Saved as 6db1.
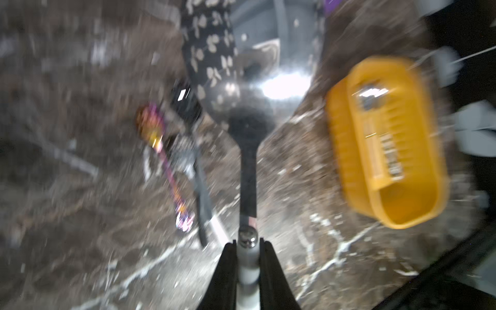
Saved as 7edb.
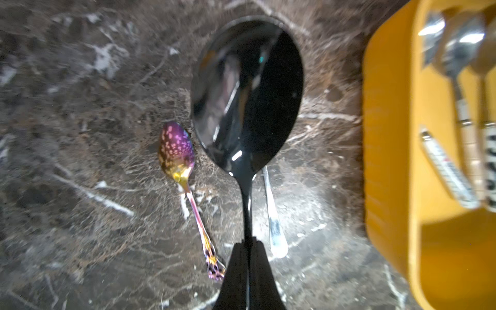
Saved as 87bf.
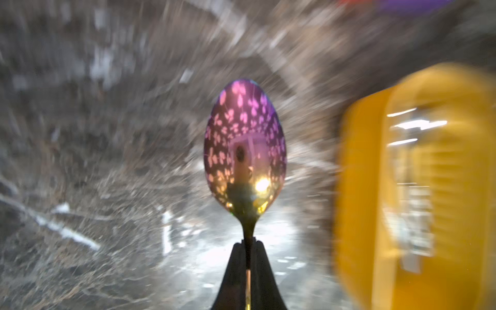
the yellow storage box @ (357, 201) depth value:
176mm
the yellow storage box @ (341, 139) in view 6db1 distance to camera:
292mm
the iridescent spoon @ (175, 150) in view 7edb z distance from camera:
161mm
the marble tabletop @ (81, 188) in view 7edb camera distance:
176mm
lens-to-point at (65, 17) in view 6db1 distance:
219mm
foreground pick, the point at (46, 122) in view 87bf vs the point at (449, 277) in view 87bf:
The point at (46, 122) in view 87bf
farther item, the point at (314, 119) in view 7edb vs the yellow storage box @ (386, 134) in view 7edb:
The point at (314, 119) in view 7edb
